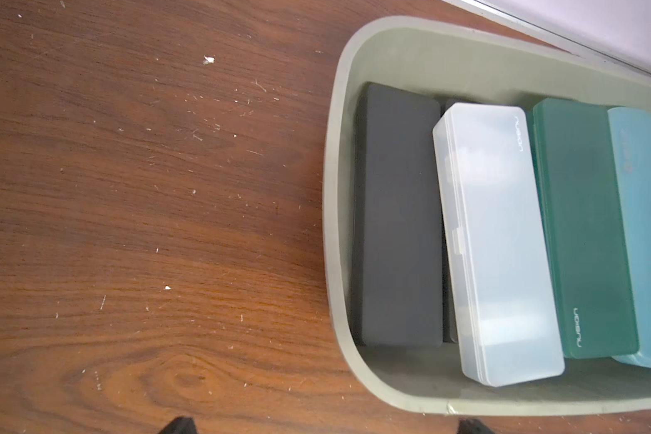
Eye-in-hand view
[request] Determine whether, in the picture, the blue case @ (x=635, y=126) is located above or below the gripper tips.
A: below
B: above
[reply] B: above
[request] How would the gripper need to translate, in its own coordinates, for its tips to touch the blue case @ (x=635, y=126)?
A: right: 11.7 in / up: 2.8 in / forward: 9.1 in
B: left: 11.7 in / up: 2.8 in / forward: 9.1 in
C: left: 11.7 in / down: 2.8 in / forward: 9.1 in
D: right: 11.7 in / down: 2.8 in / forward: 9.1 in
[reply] A: right: 11.7 in / up: 2.8 in / forward: 9.1 in
